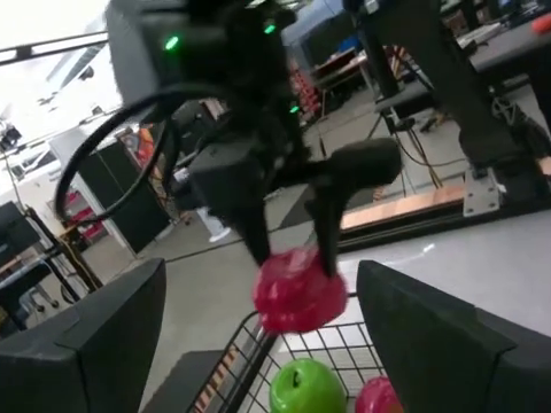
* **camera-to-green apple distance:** 0.39 meters
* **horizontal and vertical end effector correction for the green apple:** Right by 0.07 meters and down by 0.25 meters
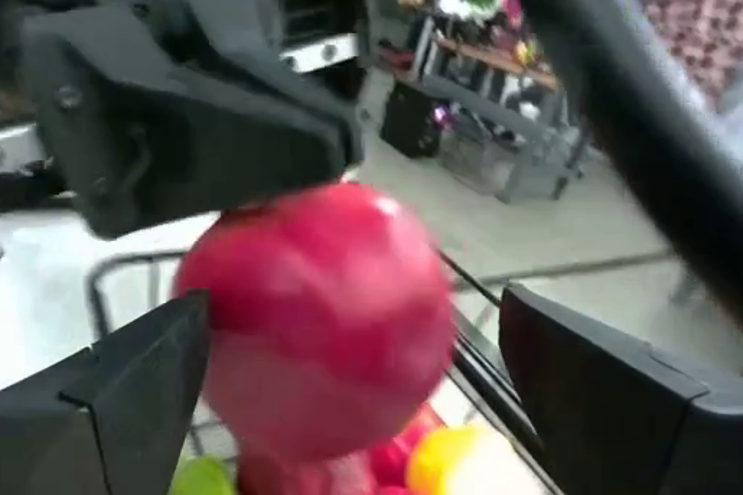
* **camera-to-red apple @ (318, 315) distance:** 0.10 meters
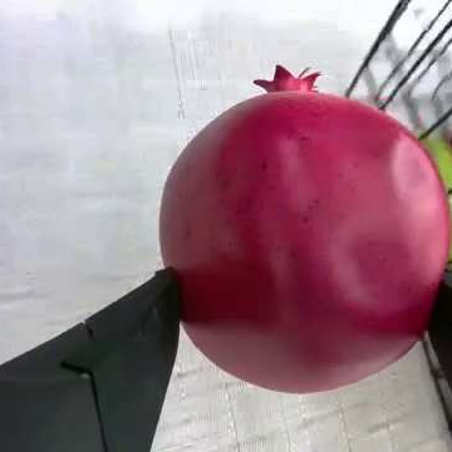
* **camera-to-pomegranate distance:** 0.08 meters
